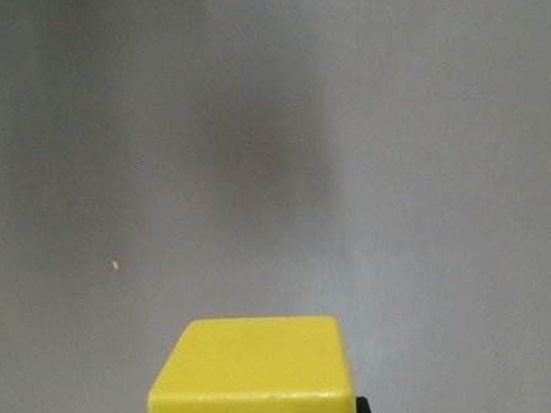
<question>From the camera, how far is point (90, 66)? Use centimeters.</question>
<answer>approx. 42.7 cm</answer>
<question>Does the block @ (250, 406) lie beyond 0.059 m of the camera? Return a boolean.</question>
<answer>true</answer>
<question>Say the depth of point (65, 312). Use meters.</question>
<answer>approx. 0.431 m</answer>
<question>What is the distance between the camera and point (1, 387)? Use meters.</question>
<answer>approx. 0.436 m</answer>
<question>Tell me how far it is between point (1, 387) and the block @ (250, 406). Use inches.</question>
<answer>approx. 16.7 in</answer>
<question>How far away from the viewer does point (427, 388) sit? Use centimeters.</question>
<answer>approx. 40.7 cm</answer>
